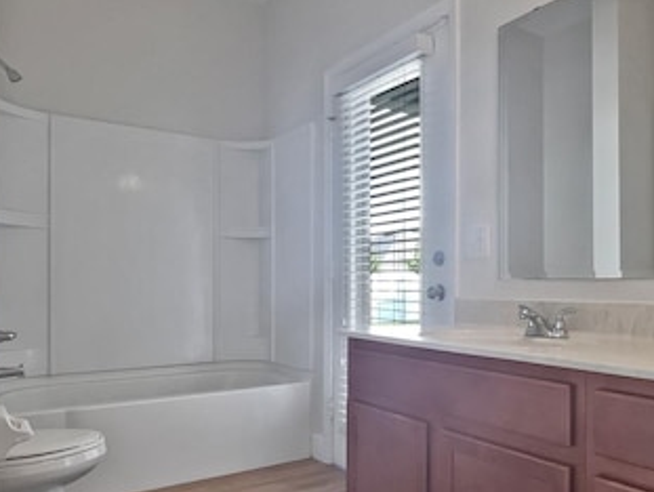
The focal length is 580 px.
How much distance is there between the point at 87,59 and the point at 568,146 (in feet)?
8.90

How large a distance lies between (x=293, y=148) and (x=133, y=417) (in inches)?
65.6

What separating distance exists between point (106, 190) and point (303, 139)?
1.12m

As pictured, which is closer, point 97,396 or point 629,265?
point 629,265

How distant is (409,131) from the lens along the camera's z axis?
2.53m

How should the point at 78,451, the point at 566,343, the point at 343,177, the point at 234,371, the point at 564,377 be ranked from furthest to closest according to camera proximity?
the point at 234,371 > the point at 343,177 > the point at 78,451 > the point at 566,343 > the point at 564,377

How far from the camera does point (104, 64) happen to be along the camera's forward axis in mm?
3447

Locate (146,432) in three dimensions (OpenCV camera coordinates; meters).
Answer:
(-0.80, 0.85, 2.73)

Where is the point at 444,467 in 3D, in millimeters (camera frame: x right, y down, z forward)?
(311, 575, 1467)

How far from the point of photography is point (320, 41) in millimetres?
3229

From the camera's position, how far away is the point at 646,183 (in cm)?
154

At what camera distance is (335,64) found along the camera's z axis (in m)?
3.05

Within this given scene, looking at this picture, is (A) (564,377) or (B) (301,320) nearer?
(A) (564,377)

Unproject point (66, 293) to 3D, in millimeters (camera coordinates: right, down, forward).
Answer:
(-1346, 255, 3251)

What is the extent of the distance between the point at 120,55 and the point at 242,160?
0.88 m

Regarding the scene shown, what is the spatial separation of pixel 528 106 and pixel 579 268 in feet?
1.92

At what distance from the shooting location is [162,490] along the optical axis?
107 inches

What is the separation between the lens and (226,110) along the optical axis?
377cm

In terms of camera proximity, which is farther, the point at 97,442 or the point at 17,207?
the point at 17,207

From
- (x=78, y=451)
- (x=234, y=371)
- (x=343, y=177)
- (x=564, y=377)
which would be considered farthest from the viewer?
(x=234, y=371)

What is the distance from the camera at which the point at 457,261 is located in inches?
86.8

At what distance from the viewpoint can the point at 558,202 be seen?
1.80 meters

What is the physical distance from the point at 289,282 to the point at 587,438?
97.9 inches
